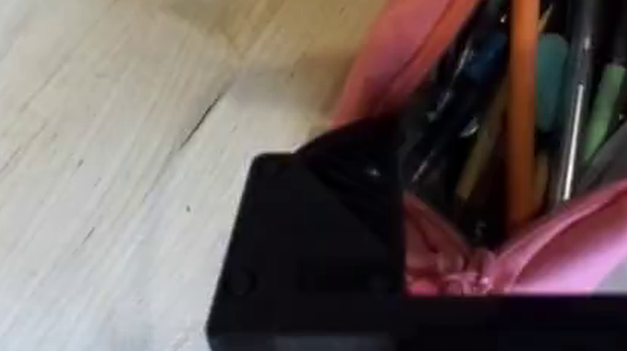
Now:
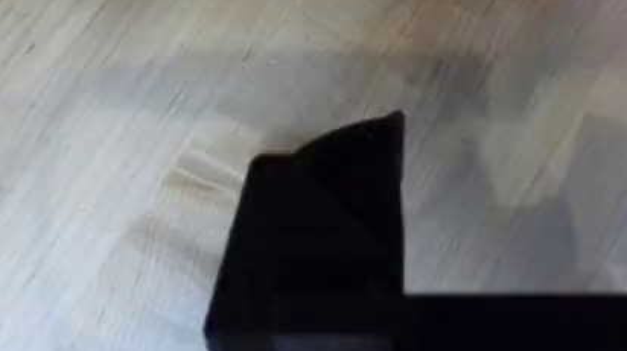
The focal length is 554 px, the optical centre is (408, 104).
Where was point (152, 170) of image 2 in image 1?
out of view
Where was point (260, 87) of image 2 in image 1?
out of view
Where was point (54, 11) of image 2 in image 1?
out of view
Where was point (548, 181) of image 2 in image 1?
out of view
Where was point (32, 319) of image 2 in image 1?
out of view
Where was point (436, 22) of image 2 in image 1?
out of view
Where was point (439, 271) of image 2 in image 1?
out of view
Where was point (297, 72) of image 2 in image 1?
out of view
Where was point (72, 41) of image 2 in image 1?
out of view
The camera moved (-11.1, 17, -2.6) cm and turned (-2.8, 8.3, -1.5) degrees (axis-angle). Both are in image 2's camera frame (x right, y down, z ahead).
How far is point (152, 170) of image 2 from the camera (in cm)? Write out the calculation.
Match in image 1: out of view, so can't triangulate
Depth by eye ≈ 22.6 cm
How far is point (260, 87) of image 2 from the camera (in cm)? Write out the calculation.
Match in image 1: out of view, so can't triangulate
Depth by eye ≈ 23.6 cm
